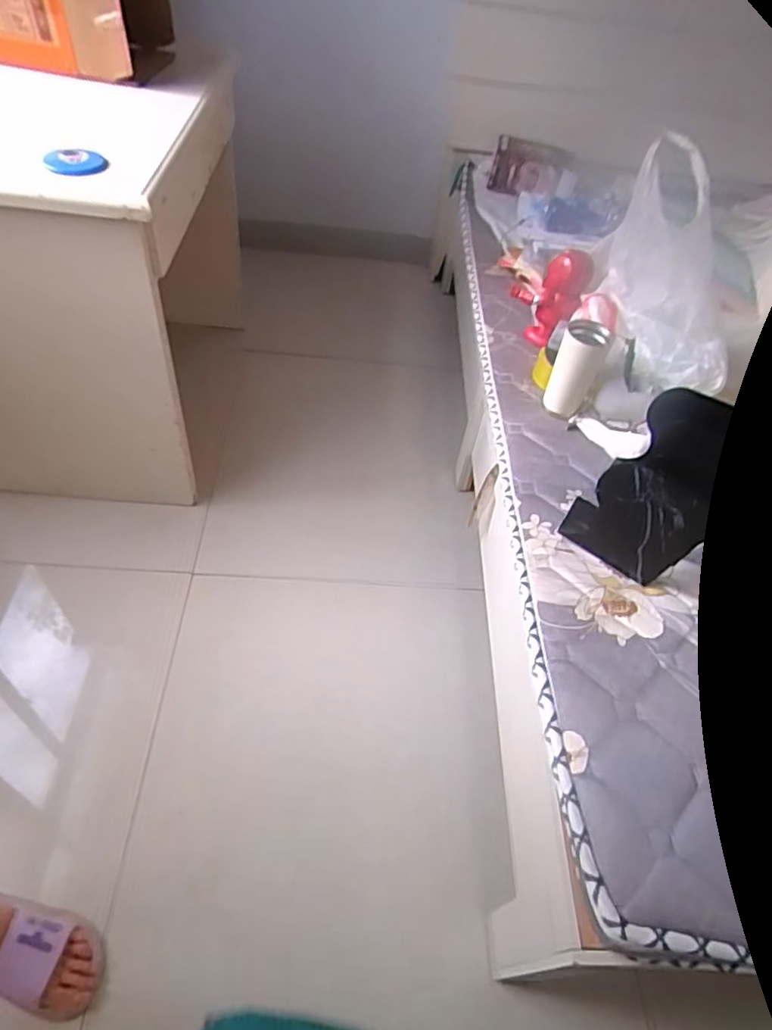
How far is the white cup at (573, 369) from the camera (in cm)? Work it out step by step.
Edges: (592, 321), (560, 418)
Physical size ≈ 19.2 cm
Size in pixels = √((592 − 560)² + (418 − 321)²) = 102 px
Focal length ≈ 600 px
Depth = focal length × physical size / size in pixels = 600 × 19.2 / 102 = 112.9 cm
